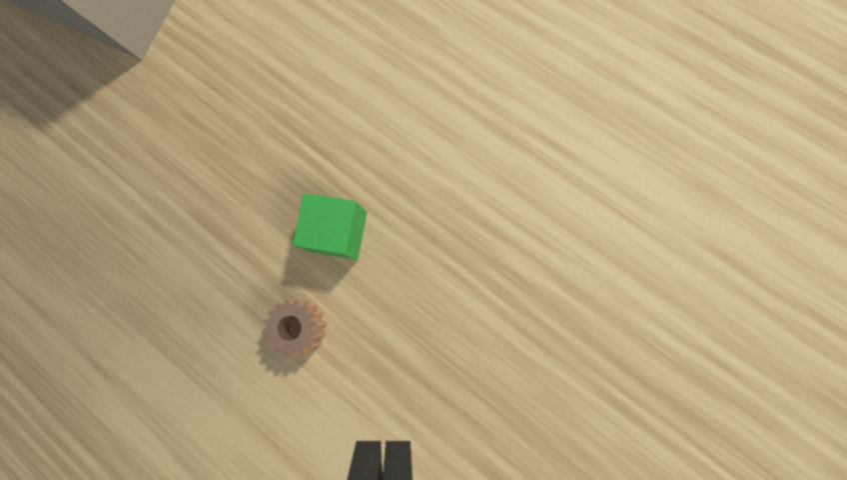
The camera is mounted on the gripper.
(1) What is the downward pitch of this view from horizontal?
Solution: approx. 79 degrees
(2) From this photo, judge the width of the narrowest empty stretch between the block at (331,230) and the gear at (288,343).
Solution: approx. 2.2 cm
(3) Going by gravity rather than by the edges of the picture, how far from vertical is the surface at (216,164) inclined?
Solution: approx. 90 degrees
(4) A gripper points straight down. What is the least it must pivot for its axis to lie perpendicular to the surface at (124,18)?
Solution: approx. 90 degrees
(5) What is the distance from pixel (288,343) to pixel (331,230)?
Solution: approx. 5.3 cm
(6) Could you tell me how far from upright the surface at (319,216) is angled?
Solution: approx. 90 degrees
